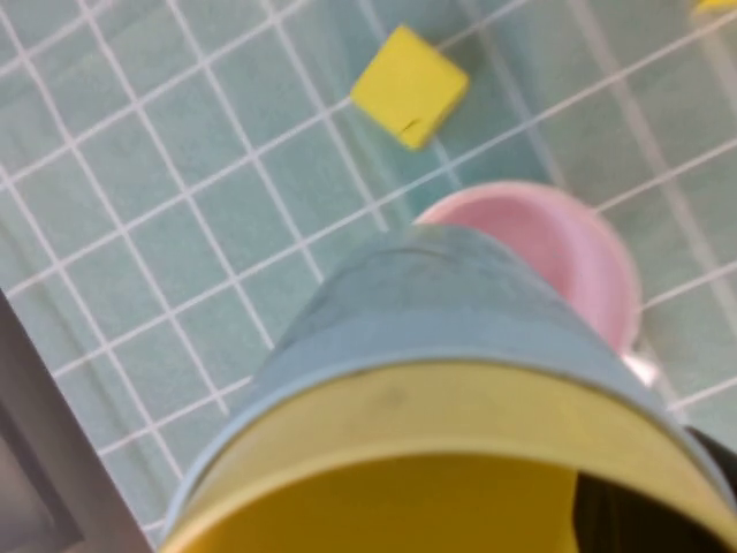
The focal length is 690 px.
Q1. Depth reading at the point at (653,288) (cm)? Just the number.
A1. 30

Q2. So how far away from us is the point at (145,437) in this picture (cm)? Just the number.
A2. 36

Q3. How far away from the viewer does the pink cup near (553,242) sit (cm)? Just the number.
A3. 29

